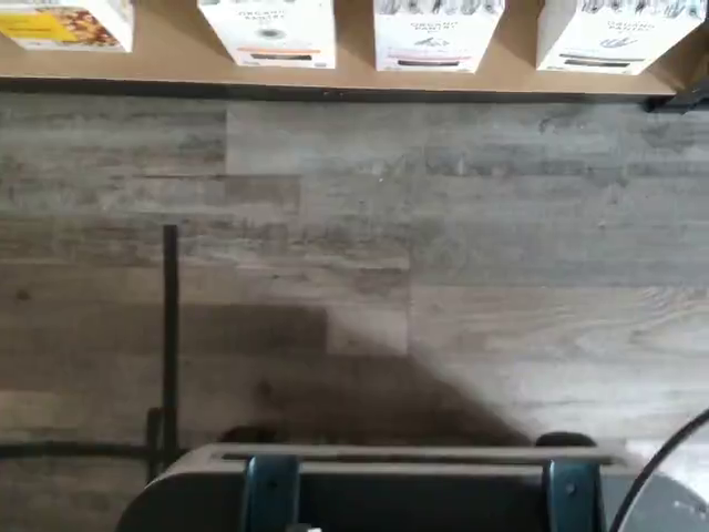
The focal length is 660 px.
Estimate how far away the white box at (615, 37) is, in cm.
72.9
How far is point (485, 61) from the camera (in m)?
0.81
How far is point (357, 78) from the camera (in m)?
0.82
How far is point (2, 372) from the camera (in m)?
0.90
